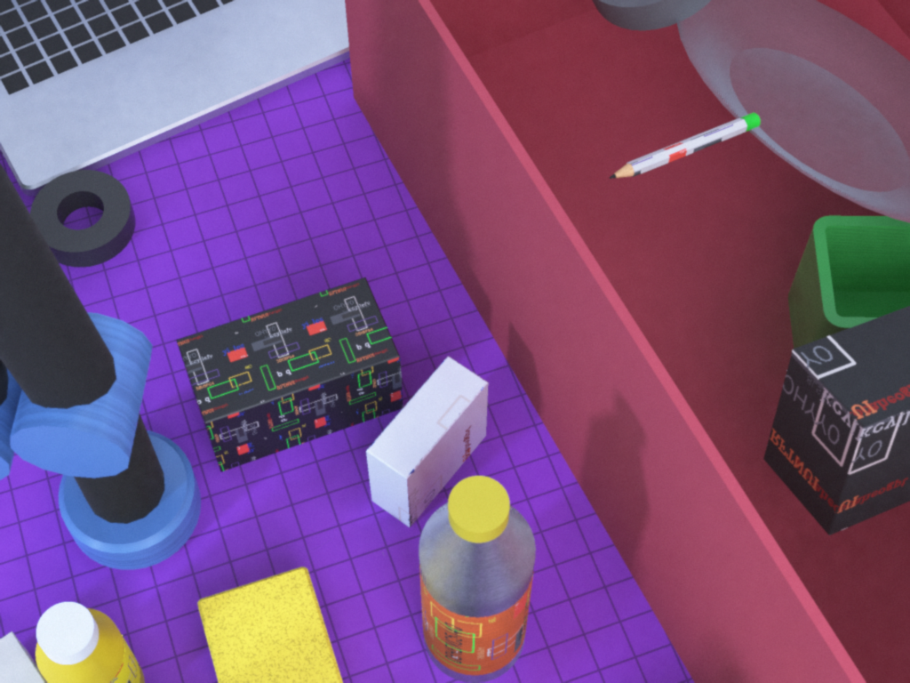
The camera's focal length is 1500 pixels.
Question: Find the distance between the bottle seen at x=475, y=582 and the box seen at x=427, y=441. In cm, please. Return JSON.
Answer: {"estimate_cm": 13.9}

Question: From this vantage point, how far off is the box seen at x=427, y=441 (cm)? Return JSON.
Answer: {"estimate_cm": 87.6}

Question: depth of the bottle seen at x=475, y=582
In cm, please. Return JSON.
Answer: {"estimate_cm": 75.4}

Question: please estimate depth for the spot at x=830, y=597
In cm, please. Return JSON.
Answer: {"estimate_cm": 90.4}

Question: Q: distance between the spot at x=319, y=624 and the spot at x=830, y=597 (cm)? Return JSON.
Answer: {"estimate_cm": 30.7}

Question: What's the z-distance of the spot at x=319, y=624 from the camera (cm)? Return JSON.
Answer: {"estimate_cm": 86.0}

Question: Next, the distance between the spot at x=51, y=408 and the spot at x=35, y=158. In cm, please. Return JSON.
Answer: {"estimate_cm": 34.5}

Question: Q: distance between the spot at x=609, y=421 and the spot at x=340, y=85 (cm)? Return JSON.
Answer: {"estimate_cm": 39.3}

